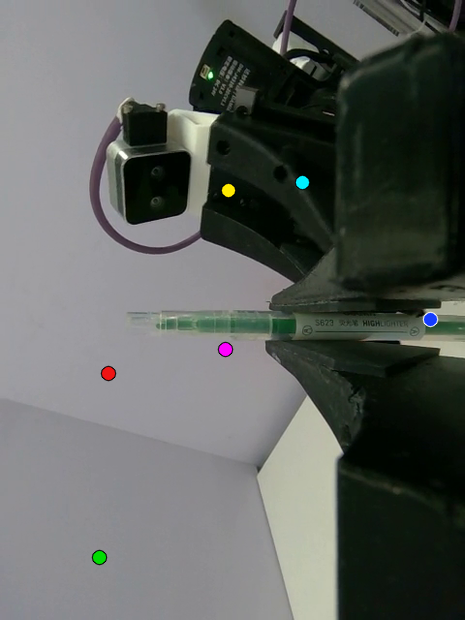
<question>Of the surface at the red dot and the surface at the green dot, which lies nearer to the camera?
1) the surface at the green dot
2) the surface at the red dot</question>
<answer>1)</answer>
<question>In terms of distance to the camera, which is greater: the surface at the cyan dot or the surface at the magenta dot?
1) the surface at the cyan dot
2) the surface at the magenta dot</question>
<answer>2)</answer>
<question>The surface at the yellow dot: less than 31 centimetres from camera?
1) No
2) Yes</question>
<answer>2)</answer>
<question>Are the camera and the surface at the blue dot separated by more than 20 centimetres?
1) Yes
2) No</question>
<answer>2)</answer>
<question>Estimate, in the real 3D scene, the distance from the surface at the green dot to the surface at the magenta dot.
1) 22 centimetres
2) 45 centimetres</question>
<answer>2)</answer>
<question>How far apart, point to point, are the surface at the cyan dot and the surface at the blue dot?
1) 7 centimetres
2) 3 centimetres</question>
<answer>1)</answer>
